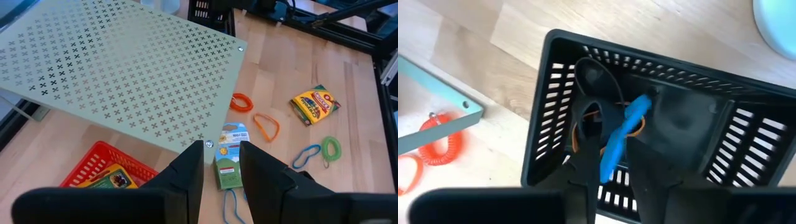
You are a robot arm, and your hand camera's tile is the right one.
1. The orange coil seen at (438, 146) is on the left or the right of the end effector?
left
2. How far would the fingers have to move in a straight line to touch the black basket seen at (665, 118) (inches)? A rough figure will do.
3 inches
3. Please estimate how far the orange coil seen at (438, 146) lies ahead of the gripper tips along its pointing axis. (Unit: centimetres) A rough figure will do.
9 centimetres
